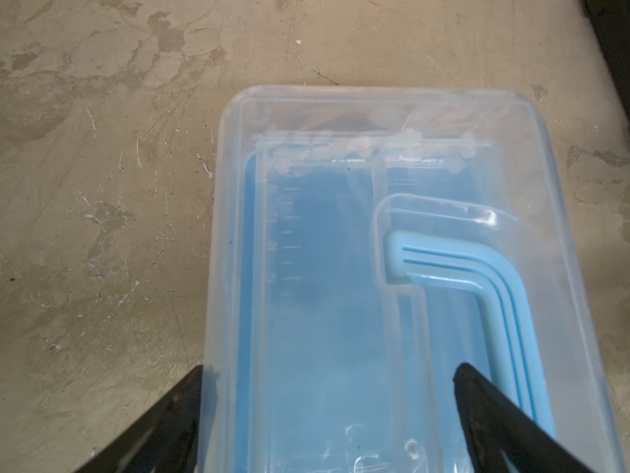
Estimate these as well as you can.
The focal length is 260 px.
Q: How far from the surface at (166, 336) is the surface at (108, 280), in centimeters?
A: approx. 6.2 centimeters
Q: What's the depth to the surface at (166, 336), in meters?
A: approx. 0.210 meters
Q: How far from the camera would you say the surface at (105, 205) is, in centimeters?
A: approx. 23.2 centimeters
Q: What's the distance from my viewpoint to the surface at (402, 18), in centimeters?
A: approx. 27.6 centimeters
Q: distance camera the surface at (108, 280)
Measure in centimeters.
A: approx. 21.9 centimeters
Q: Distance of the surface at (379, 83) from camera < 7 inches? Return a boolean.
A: false
